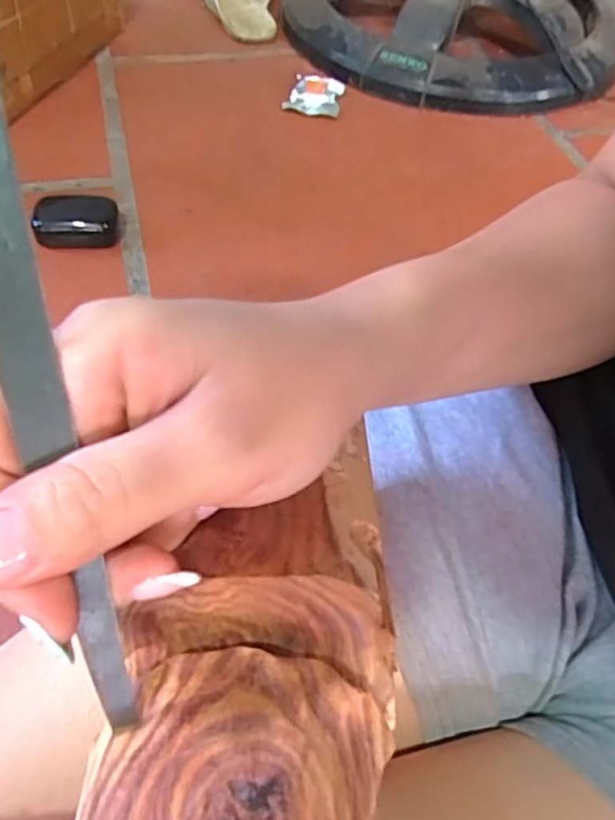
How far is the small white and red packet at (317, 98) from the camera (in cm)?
74.6
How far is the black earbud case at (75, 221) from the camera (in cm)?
57.8
